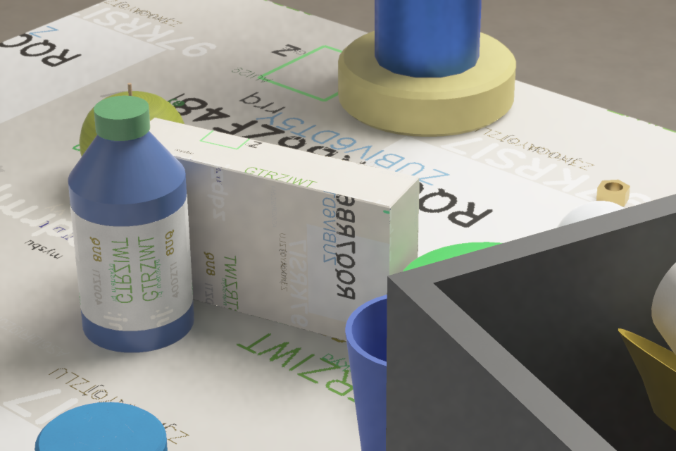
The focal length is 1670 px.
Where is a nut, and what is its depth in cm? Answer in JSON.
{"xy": [613, 192], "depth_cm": 109.3}
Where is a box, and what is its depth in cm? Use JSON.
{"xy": [290, 227], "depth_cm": 94.1}
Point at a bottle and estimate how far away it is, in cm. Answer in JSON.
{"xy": [131, 233], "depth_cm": 91.4}
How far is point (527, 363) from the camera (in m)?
0.737
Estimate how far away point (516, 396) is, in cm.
61.9
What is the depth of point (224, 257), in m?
0.974
